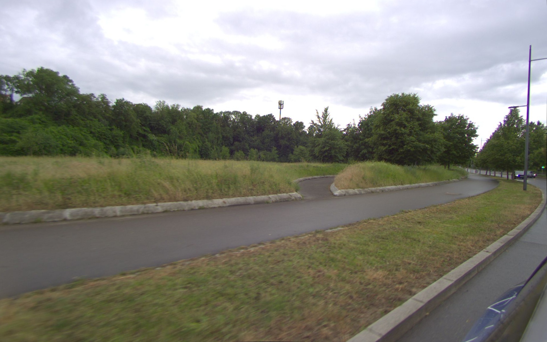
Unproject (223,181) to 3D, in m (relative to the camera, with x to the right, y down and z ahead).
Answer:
(-1.56, 0.43, 9.51)

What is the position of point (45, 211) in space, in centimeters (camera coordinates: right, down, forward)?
(-502, 95, 633)

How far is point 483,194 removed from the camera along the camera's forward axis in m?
15.2

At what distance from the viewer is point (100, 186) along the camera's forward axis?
746 cm

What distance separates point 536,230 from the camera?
281 inches

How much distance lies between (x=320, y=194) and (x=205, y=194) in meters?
5.95

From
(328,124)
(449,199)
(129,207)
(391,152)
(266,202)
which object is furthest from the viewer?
(328,124)

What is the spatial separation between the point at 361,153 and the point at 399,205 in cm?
3417

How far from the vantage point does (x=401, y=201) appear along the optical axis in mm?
11138

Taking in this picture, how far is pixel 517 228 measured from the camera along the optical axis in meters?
6.77

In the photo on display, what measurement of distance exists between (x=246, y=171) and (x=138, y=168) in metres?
3.88

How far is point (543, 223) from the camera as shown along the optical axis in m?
8.00

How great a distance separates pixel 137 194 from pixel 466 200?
41.3 ft

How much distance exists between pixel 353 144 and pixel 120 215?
4163cm

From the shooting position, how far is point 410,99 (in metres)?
26.2

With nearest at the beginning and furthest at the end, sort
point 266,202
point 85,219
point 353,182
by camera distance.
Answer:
point 85,219, point 266,202, point 353,182

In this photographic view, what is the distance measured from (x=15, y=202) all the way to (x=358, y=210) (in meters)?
8.76

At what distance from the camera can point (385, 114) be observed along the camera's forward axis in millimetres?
27070

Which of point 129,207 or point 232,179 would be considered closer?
point 129,207

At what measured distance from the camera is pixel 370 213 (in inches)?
324

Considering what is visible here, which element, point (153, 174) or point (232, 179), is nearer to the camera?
point (153, 174)

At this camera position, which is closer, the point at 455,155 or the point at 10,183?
the point at 10,183

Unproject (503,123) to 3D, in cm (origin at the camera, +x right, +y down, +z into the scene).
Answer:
(2805, -511, 3395)
